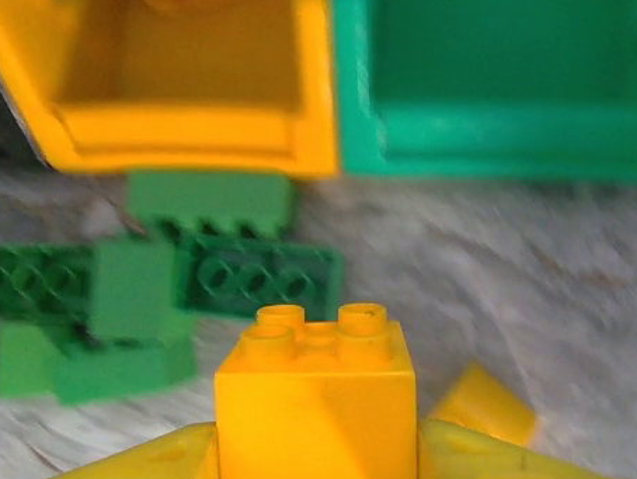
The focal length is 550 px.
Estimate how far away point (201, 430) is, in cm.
8.6
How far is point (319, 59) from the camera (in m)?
0.172
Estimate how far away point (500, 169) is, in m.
0.191
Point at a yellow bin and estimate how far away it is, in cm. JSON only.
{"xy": [121, 80], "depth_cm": 25.3}
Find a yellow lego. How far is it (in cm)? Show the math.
Pixel: (314, 396)
Endpoints: (220, 441), (414, 441)
Size in the image = 414 - 220 = 194 px
True size ≈ 2.9 cm
Depth = focal length × true size / size in the image = 550 × 2.9 / 194 = 8.2 cm
